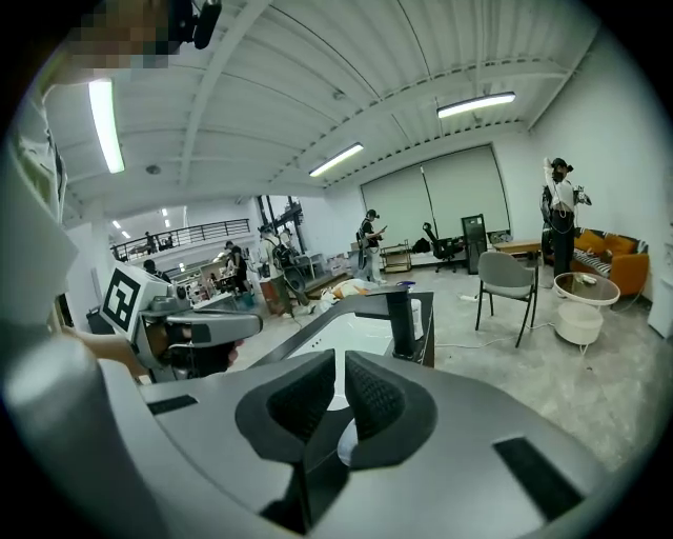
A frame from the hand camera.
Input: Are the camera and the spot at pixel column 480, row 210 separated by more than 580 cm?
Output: no
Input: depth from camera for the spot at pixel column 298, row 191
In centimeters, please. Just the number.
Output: 394.9
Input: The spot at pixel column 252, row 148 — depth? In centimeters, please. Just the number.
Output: 202.4
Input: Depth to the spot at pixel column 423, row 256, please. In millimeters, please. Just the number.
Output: 3749
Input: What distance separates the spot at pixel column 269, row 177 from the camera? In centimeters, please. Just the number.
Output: 309.9
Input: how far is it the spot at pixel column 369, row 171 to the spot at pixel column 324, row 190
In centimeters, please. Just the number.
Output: 155.5
